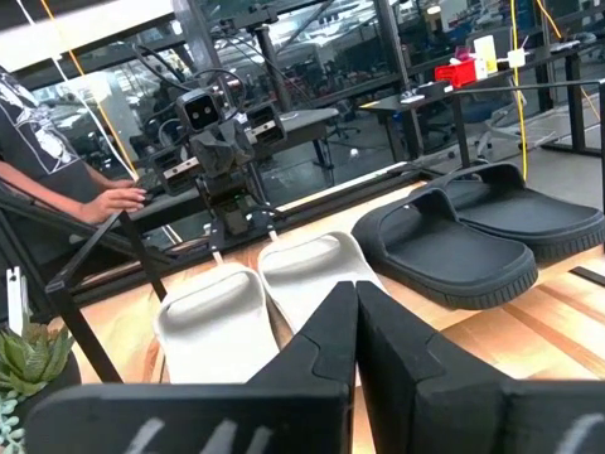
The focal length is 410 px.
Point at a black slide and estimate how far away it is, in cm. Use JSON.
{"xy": [501, 207], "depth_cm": 41.0}
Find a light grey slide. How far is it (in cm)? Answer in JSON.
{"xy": [212, 320], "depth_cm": 40.8}
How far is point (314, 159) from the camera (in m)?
3.882
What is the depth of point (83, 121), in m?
3.329
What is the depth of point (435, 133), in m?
3.935
